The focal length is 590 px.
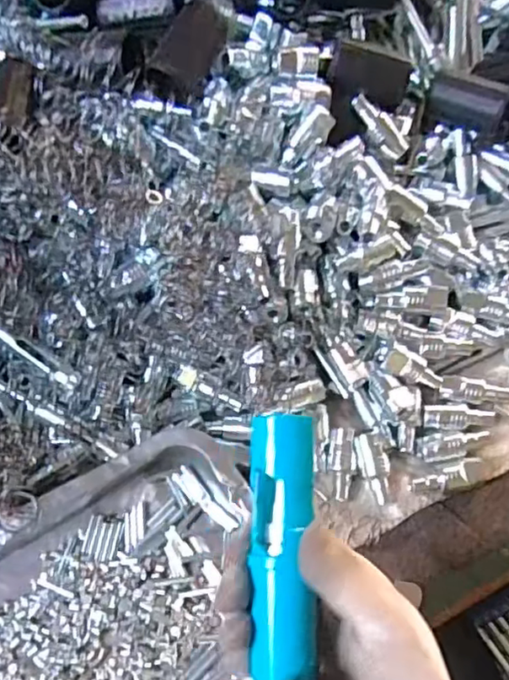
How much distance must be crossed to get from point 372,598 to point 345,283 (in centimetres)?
27.1

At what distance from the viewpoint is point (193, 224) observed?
1.522ft

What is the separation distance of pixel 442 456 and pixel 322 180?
220mm

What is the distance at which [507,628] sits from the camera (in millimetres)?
561

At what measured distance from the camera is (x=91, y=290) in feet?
1.494

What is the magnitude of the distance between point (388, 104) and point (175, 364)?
25.9 cm

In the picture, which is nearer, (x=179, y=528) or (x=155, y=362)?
(x=179, y=528)

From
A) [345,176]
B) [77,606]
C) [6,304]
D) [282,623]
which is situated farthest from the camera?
[345,176]

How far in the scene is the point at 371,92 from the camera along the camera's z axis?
50.7cm

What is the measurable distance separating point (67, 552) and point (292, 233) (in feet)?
0.899

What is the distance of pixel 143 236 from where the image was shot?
46.2cm

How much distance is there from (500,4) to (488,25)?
16 millimetres

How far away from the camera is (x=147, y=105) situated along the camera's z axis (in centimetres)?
46.4

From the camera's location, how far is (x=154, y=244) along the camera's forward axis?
1.514 feet

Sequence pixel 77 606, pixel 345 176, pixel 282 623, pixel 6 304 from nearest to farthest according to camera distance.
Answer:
pixel 282 623, pixel 77 606, pixel 6 304, pixel 345 176

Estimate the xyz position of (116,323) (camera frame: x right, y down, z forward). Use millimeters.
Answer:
(-102, -8, 455)

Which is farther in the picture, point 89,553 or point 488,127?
point 488,127

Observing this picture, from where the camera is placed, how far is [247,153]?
0.473m

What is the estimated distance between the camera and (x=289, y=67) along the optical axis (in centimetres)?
50.1

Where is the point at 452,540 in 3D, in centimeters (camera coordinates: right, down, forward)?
(13.8, 13.9, 39.1)

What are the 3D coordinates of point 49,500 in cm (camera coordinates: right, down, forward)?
(-13.9, 10.9, 38.9)

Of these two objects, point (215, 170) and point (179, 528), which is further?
point (215, 170)

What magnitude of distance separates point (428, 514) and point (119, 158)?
1.106 feet
